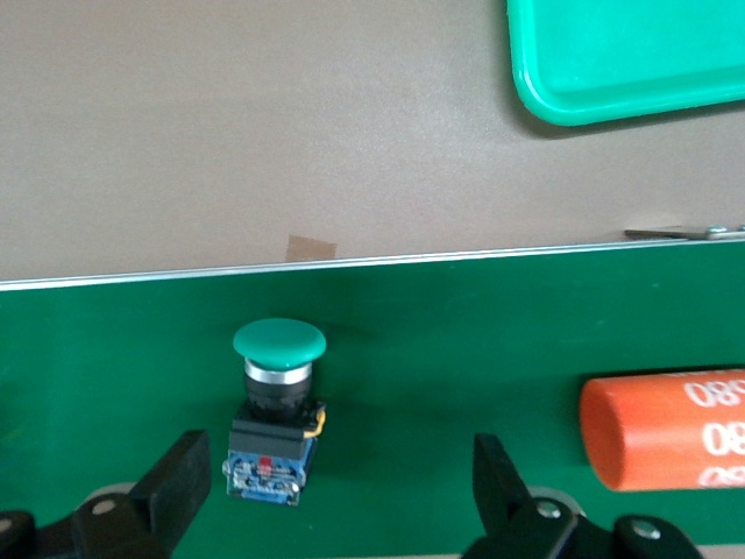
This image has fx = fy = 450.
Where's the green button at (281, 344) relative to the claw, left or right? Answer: left
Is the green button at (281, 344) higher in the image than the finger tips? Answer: yes
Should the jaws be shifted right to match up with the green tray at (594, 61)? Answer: yes
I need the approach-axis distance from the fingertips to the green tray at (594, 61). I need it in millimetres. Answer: 106 millimetres
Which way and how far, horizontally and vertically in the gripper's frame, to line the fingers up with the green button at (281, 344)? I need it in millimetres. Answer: left by 29 millimetres; up by 30 millimetres
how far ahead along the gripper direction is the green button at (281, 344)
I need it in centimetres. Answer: 3.2 centimetres
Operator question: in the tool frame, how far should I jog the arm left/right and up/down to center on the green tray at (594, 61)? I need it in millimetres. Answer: right by 135 millimetres; up by 172 millimetres
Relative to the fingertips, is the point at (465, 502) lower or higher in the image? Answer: lower
